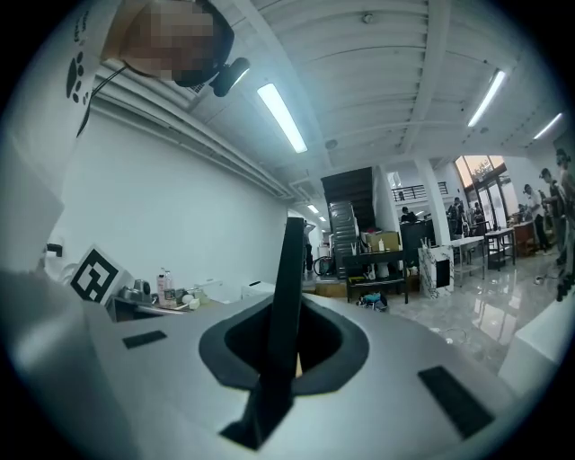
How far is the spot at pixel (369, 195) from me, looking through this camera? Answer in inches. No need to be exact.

126 inches.

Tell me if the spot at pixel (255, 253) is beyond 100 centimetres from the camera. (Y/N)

Y.

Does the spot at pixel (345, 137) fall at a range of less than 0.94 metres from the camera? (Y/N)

N.

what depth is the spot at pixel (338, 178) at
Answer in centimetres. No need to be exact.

308 centimetres.

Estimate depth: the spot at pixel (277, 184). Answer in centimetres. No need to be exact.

308 centimetres.

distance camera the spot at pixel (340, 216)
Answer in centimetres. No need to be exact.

278 centimetres.

